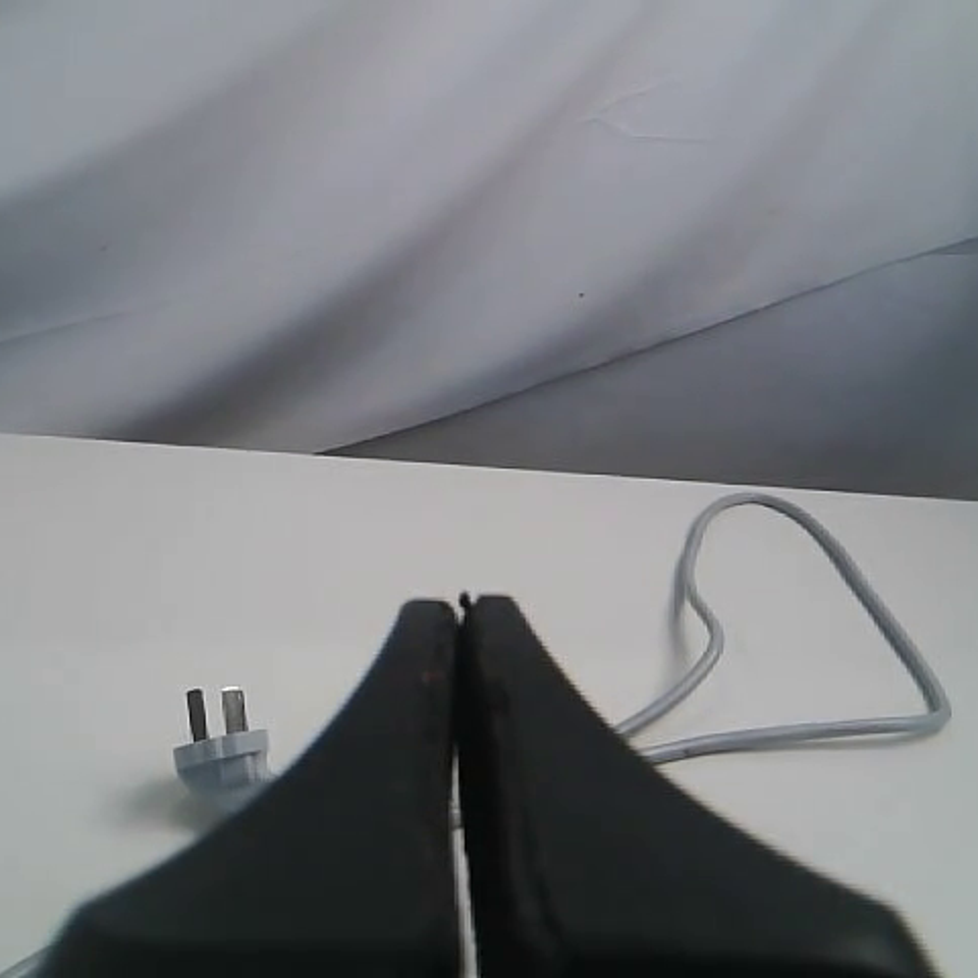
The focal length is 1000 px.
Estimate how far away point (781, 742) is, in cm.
46.7
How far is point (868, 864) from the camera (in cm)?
40.1
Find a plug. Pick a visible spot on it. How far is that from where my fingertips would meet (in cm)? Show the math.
Where the fingertips would meet: at (464, 711), depth: about 12.0 cm
Plug: at (221, 769), depth: about 38.3 cm
Forward = object depth - fingertip depth = 38.3 - 12.0 = 26.3 cm
Right of the fingertips: about -8.9 cm
Down from the fingertips: about 9.2 cm
Distance = sqrt(forward^2 + right^2 + down^2) = sqrt(26.3^2 + (-8.9)^2 + 9.2^2) = 29.2 cm
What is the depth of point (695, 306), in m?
0.958
